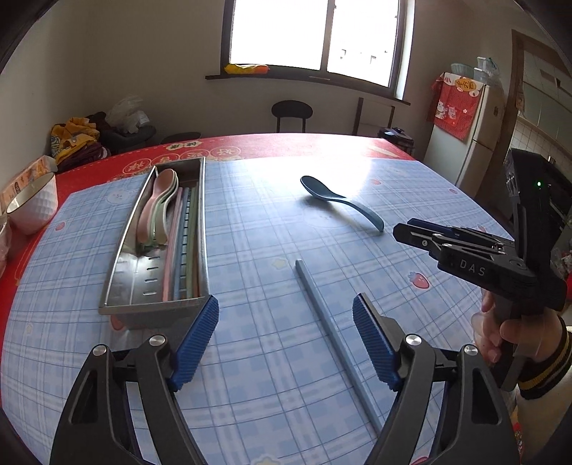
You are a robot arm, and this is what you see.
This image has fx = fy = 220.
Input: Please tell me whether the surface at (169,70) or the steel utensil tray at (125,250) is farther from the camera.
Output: the surface at (169,70)
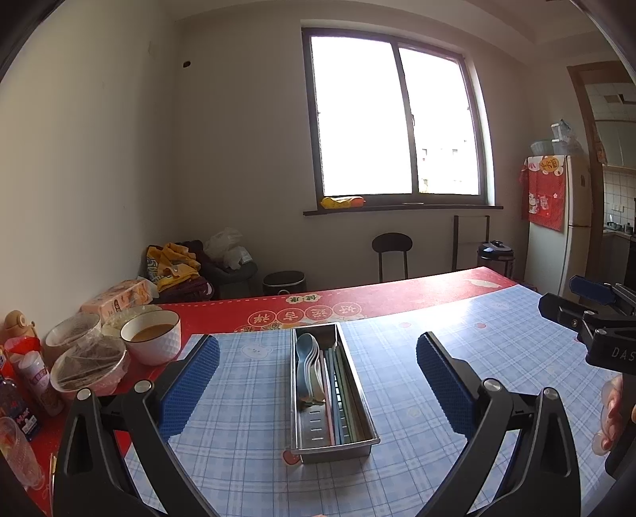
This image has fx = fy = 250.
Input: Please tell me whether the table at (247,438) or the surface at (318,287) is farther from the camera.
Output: the surface at (318,287)
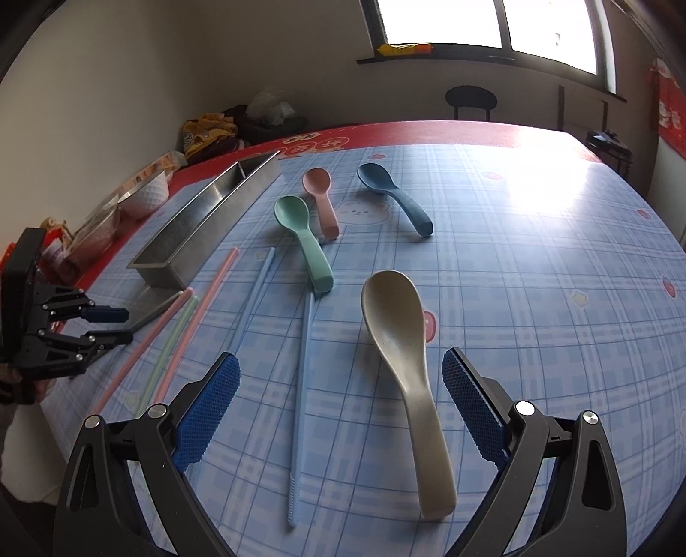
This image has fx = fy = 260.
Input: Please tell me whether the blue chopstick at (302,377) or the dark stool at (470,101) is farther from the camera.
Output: the dark stool
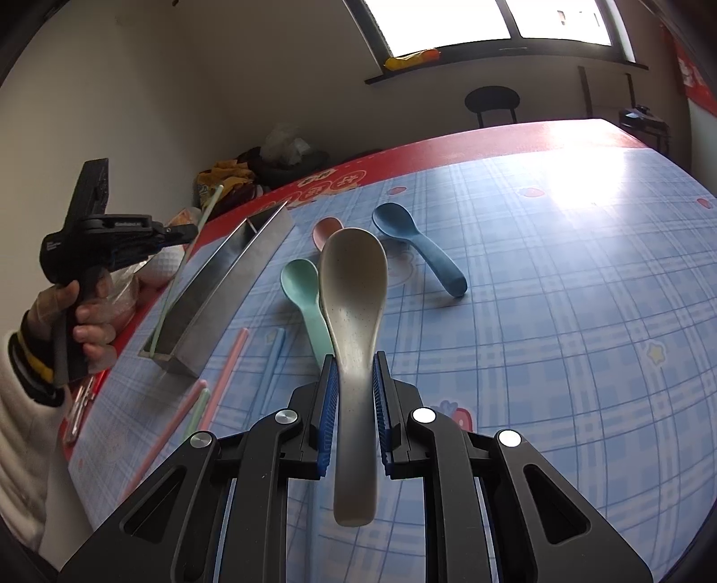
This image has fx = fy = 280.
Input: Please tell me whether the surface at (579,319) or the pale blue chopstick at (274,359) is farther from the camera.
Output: the pale blue chopstick at (274,359)
